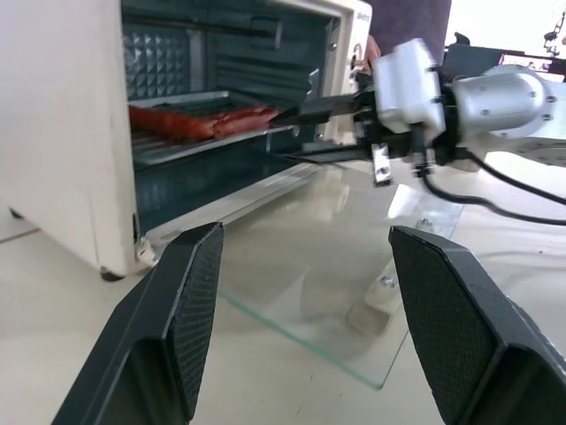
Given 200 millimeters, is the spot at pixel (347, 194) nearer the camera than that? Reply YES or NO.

NO

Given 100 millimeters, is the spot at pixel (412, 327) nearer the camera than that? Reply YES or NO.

YES

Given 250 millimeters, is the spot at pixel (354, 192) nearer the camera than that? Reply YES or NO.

NO

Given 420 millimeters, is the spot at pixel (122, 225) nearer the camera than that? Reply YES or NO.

YES

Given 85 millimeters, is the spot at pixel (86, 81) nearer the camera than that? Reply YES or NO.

NO

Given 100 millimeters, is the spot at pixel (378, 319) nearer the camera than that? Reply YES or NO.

NO

